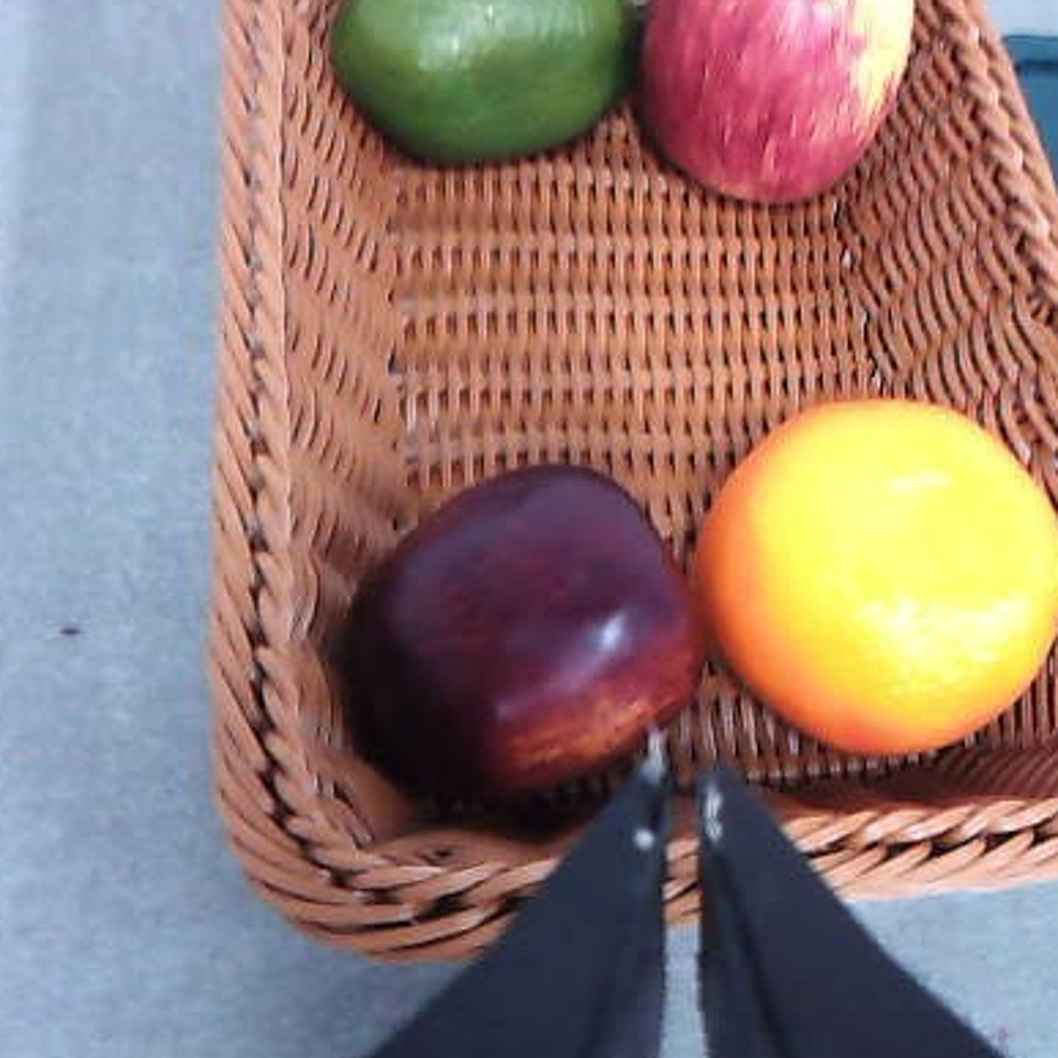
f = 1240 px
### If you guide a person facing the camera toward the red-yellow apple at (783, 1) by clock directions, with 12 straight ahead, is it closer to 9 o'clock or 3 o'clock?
9 o'clock.

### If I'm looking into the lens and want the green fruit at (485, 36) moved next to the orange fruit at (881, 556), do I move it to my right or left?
Left.

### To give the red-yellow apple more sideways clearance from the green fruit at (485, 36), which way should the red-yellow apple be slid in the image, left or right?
Right.

